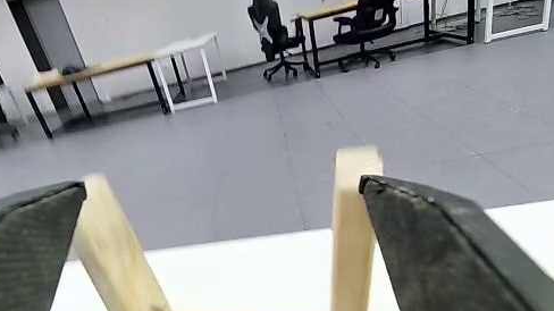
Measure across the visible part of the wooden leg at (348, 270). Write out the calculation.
Physical size ≈ 1.3 cm
Edges: (333, 269), (370, 272)
Size in the image = √((370 - 333)² + (272 - 269)²) = 37 px
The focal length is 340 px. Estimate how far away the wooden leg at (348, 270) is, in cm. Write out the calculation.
Distance from the camera = focal length · physical size / size in the image = 340 · 1.3 / 37 = 11.9 cm
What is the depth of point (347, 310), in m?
0.133
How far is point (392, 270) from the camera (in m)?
0.084
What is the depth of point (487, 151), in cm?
149.3
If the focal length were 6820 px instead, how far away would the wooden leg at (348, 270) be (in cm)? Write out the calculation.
Distance from the camera = focal length · physical size / size in the image = 6820 · 1.3 / 37 = 239.6 cm
